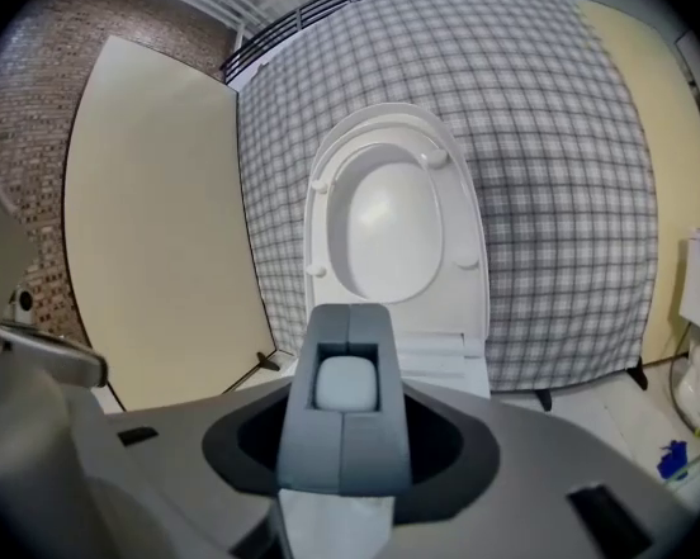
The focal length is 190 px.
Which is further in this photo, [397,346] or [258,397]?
[397,346]

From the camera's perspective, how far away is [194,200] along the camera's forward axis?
743mm

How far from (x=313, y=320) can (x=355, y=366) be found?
33 mm

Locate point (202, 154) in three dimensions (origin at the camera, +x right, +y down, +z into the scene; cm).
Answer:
(-76.3, -65.5, 74.1)

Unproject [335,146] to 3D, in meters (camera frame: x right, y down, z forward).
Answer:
(-0.032, -0.296, 0.377)

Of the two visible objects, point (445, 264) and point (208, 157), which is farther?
point (208, 157)

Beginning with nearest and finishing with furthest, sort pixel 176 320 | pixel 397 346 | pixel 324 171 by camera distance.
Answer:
pixel 397 346, pixel 324 171, pixel 176 320

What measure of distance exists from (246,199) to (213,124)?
1.621ft

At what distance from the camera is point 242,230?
1.009 metres

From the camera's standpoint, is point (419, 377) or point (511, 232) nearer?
point (419, 377)

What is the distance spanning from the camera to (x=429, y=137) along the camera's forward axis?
0.974 ft

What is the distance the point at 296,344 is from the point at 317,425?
1.051 m

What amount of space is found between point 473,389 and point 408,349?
0.133 meters

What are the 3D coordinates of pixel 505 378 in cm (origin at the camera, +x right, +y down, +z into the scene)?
(57.5, 36.4, 54.7)

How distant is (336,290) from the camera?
0.415 metres

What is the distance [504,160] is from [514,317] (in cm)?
48.2

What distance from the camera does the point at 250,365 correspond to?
988mm

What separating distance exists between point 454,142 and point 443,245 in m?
0.205

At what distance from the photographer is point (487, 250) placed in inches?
19.69

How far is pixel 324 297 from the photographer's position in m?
0.436

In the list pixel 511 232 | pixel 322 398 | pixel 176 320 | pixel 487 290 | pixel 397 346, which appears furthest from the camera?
pixel 176 320

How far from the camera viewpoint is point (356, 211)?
434 mm

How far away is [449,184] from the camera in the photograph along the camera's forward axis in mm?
296
